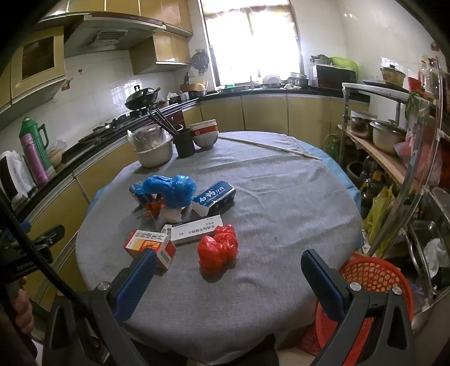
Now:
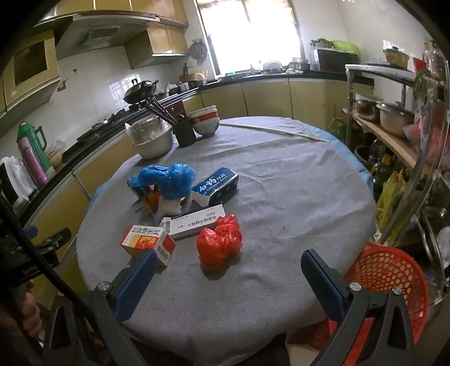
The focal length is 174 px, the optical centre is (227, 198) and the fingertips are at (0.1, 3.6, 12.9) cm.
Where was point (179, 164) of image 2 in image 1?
[182, 176]
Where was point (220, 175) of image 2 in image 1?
[219, 188]
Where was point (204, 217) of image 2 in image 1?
[204, 226]
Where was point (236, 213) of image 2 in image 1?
[233, 223]
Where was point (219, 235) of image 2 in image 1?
[218, 242]
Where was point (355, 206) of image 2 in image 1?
[342, 220]
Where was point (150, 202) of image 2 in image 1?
[152, 210]
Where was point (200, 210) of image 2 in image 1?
[200, 219]
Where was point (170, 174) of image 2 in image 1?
[174, 185]
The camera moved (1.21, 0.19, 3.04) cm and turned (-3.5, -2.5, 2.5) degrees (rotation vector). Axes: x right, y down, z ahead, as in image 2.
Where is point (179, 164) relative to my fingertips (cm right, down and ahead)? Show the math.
Same point in image 1: (182, 176)
Lens distortion: small
Corrected for the turn = (182, 176) rotated by (3.5, 2.5, -2.5) degrees = (188, 167)
Shift in x = 188 − 179 = 9 px, too small to triangulate
Estimated depth ≈ 31.1 cm
Right of the camera ≈ -9.0 cm
Down from the camera ≈ -6.3 cm
From the fingertips = (right, down, depth) − fingertips = (-9.0, -6.3, 31.1) − (0.1, 3.6, 12.9) = (-9.1, -9.9, 18.2) cm
Between the fingers? no
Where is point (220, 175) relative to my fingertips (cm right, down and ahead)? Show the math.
Same point in image 1: (219, 188)
Lens distortion: small
Corrected for the turn = (219, 188) rotated by (3.5, 2.5, -2.5) degrees = (226, 177)
Shift in x = 226 − 220 = 6 px, too small to triangulate
Estimated depth ≈ 34.6 cm
Right of the camera = (x − centre x) × depth / focal length = (220 − 227) × 34.6 / 174 = -1.4 cm
Down from the camera = (y − centre y) × depth / focal length = (175 − 198) × 34.6 / 174 = -4.6 cm
From the fingertips = (right, down, depth) − fingertips = (-1.4, -4.6, 34.6) − (0.1, 3.6, 12.9) = (-1.5, -8.2, 21.7) cm
Between the fingers? no
